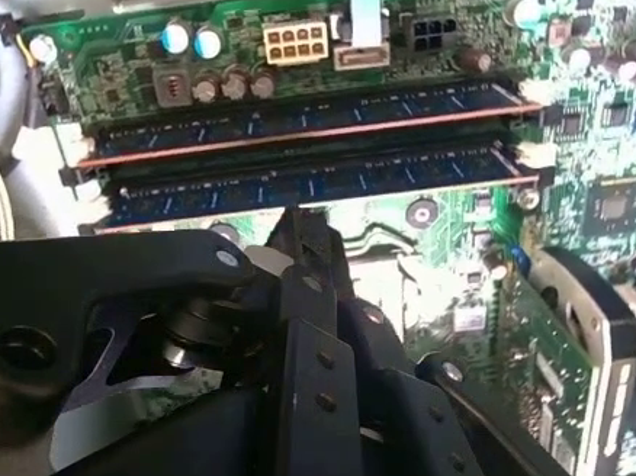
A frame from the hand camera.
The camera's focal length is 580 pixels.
From the lens, the green motherboard at pixel (596, 135) is about 21 centimeters away.
The z-distance from the camera to the surface at (455, 296) is 23 centimeters.
The surface at (283, 129) lies at roughly 17 centimeters from the camera.
